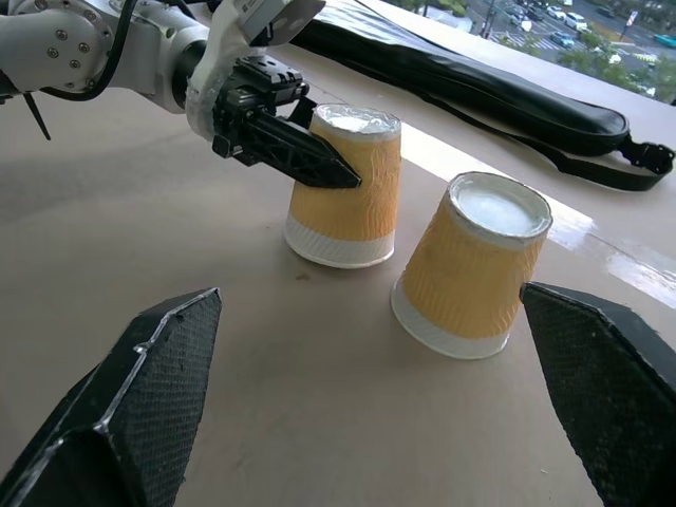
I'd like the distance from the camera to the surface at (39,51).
9.1 in.
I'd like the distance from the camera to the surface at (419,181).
13.9 in.
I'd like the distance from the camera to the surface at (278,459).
7.2 in.
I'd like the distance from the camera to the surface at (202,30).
10.2 in.
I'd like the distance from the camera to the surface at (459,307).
8.6 in.
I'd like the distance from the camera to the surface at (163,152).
13.9 in.
